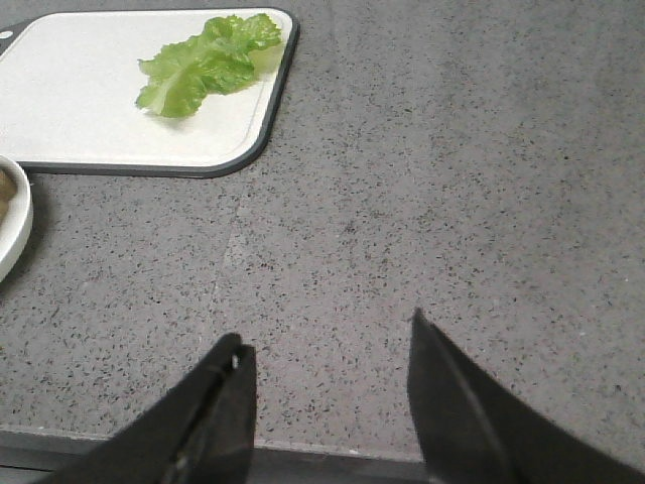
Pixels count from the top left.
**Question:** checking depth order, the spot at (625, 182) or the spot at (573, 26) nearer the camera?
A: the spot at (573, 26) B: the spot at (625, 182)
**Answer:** B

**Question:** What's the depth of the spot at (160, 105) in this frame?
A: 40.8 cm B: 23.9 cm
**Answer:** A

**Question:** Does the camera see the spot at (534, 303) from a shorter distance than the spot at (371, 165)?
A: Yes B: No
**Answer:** A

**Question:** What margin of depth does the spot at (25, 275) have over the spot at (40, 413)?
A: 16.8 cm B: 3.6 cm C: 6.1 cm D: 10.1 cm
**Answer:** C

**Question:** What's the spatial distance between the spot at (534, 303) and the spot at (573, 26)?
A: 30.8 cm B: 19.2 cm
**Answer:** A

